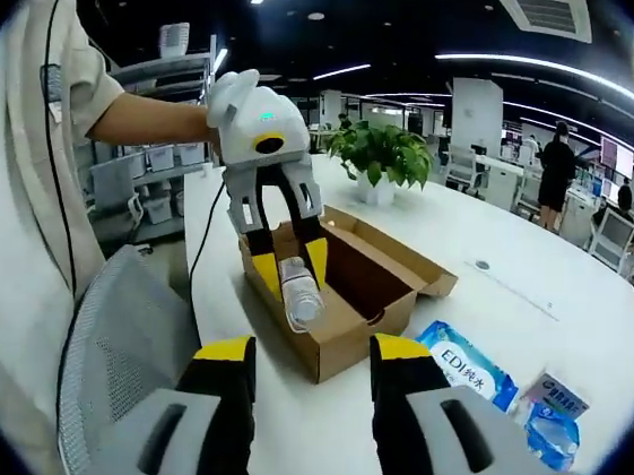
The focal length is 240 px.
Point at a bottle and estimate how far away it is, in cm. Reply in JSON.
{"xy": [302, 290], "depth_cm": 17.3}
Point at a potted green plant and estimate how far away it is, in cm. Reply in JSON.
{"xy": [380, 158], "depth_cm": 70.8}
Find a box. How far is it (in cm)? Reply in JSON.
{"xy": [339, 307], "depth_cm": 38.4}
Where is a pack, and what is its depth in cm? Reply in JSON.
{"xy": [467, 377], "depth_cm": 20.3}
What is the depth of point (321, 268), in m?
0.219
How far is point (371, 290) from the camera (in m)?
0.360
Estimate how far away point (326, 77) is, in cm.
550.5
